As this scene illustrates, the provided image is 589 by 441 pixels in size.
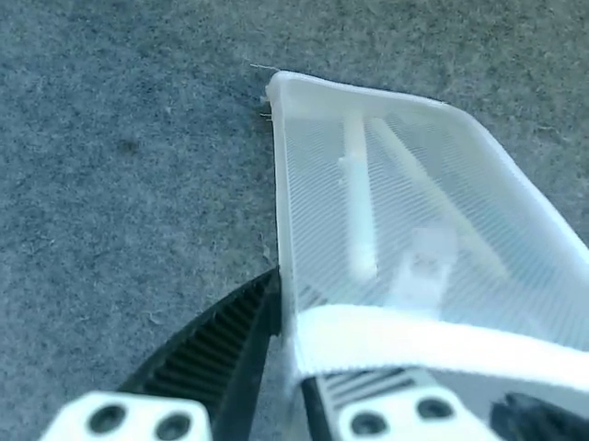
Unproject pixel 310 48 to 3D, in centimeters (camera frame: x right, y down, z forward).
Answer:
(1.1, -11.7, 28.2)

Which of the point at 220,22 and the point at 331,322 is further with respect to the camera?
the point at 220,22

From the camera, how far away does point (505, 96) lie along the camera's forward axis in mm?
278

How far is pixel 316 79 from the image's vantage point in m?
0.275

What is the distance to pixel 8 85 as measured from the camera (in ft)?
0.918

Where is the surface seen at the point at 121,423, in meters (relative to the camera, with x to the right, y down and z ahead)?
(-0.030, 0.035, 0.073)

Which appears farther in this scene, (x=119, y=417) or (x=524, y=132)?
(x=524, y=132)

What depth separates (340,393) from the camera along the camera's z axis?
8.2 cm

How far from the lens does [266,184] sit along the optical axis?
271 mm

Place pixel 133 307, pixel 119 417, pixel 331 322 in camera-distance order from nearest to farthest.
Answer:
pixel 119 417 < pixel 331 322 < pixel 133 307

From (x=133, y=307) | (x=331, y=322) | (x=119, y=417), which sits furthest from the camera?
(x=133, y=307)

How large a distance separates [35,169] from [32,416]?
0.155 metres

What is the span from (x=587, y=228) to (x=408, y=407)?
25.7cm

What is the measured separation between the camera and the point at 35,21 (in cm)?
28.6

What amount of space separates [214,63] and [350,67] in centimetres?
9.1

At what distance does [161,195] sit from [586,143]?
28.0 cm

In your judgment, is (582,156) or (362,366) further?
(582,156)

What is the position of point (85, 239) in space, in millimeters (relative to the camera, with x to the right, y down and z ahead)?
(-133, 12, 267)

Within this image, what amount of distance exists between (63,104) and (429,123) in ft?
0.787

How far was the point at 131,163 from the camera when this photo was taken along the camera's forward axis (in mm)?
273

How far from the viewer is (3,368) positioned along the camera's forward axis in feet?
0.841

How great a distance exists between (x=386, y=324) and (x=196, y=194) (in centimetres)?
19.6

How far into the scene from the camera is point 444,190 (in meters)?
0.219
